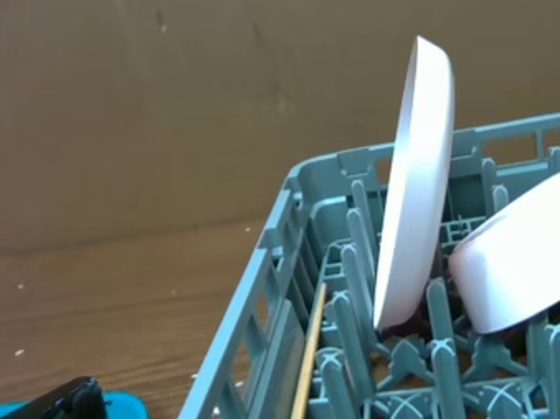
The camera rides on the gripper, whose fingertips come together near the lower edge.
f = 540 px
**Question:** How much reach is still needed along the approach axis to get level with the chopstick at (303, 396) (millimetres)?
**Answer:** 182 millimetres

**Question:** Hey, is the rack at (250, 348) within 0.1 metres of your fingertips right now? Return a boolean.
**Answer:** false

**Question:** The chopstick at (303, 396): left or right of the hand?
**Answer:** left

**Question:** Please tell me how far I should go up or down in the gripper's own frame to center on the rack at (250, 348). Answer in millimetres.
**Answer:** down 124 millimetres

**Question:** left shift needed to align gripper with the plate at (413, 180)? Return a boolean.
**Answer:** false

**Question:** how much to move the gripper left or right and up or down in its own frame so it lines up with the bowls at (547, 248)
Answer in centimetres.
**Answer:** right 9.8 centimetres and down 6.3 centimetres

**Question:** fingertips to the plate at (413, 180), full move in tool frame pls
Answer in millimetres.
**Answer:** right 25 millimetres, down 22 millimetres and forward 170 millimetres

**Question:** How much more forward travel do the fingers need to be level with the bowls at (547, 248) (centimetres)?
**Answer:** 17.8 centimetres

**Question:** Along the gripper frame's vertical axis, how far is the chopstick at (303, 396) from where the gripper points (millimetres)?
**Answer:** down 170 millimetres

